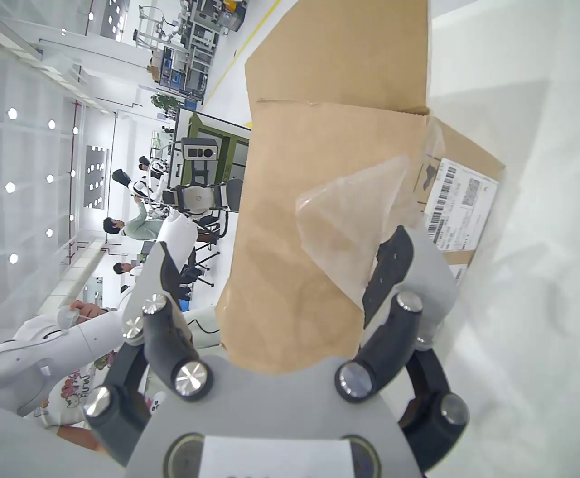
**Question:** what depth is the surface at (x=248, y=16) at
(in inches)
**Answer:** 120.8

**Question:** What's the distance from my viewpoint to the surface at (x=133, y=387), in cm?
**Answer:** 6.7

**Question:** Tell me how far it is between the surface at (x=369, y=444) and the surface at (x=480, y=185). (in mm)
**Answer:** 240

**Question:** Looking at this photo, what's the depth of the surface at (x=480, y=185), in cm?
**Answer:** 19.0

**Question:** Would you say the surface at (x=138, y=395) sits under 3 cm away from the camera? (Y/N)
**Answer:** N

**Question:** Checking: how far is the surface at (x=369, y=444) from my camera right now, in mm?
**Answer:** 45

